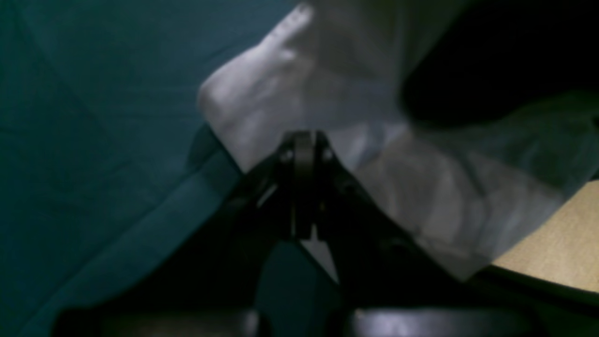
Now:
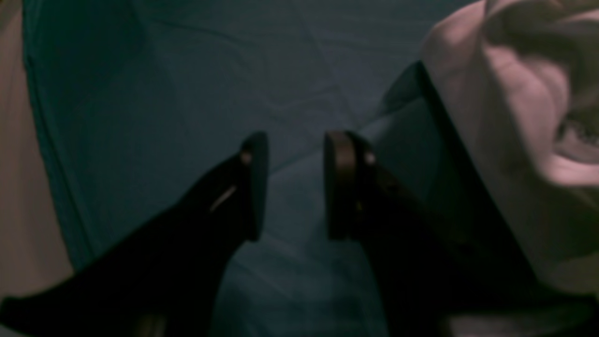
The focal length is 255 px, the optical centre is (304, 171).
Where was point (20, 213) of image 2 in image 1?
out of view
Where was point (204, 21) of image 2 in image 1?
out of view
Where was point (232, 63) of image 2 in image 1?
[4, 157]
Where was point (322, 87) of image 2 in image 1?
[116, 164]
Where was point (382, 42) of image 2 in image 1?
[168, 108]
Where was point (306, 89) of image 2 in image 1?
[99, 169]
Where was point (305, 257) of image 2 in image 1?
out of view
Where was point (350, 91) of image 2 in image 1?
[146, 163]
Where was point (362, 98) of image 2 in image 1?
[160, 167]
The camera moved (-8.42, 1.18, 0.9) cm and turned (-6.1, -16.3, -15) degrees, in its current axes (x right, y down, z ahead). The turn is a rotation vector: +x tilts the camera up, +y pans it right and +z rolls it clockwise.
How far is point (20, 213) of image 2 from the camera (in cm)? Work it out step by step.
In image 1: out of view, so can't triangulate
Depth by eye: about 28.0 cm
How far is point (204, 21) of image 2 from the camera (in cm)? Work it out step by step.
In image 1: out of view, so can't triangulate
Depth by eye: about 22.8 cm
